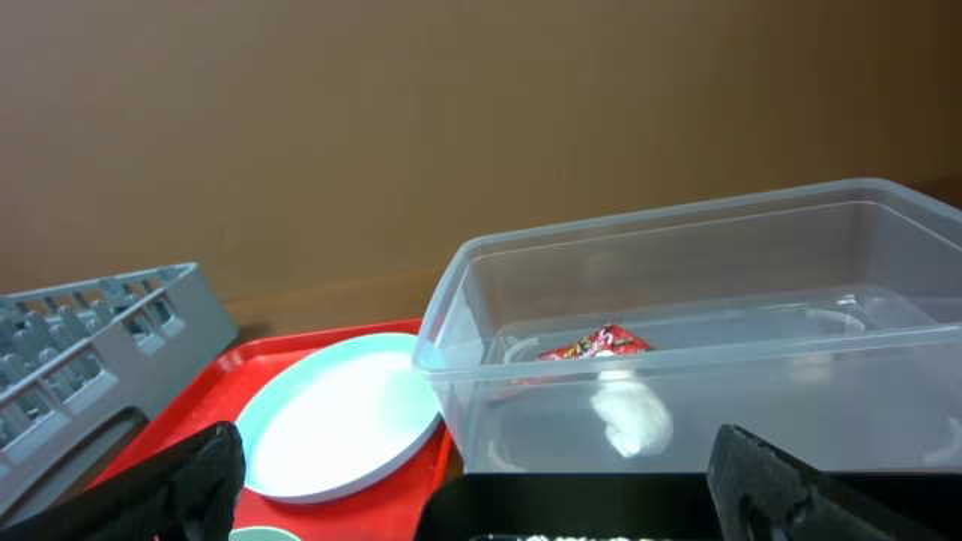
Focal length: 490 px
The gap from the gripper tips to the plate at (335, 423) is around 334 millimetres.
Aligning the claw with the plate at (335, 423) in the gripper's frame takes 116 millimetres left and 207 millimetres down.
